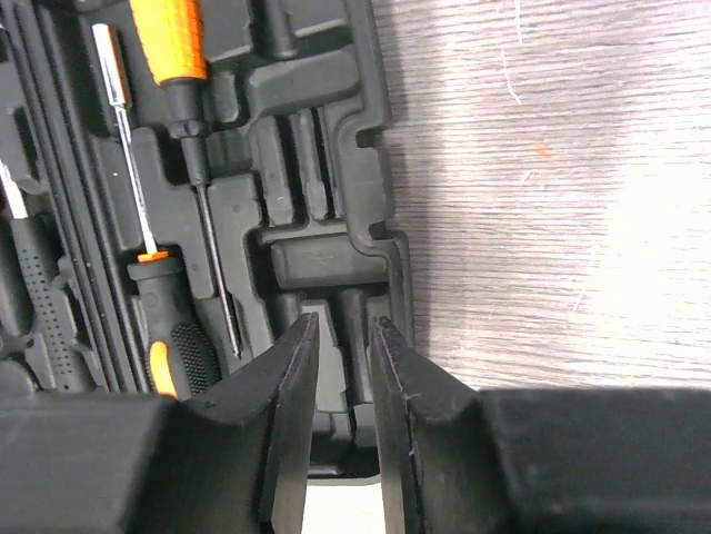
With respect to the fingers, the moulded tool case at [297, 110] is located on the left.
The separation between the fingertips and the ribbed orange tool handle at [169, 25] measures 13.2 cm.
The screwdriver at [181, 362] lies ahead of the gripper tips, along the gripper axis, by 1.6 cm.
